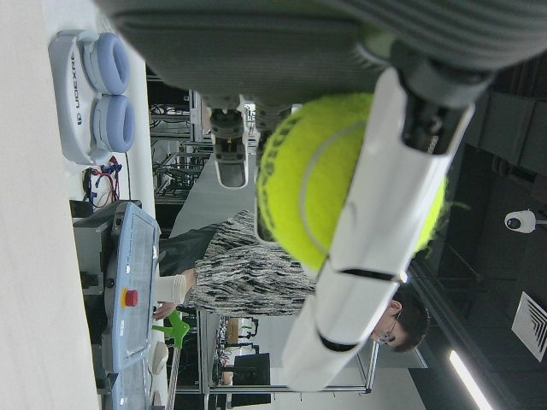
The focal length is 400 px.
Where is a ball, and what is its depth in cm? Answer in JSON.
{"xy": [343, 183], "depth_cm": 9.9}
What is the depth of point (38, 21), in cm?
42.9
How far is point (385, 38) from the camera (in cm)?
7.7
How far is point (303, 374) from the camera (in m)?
0.125
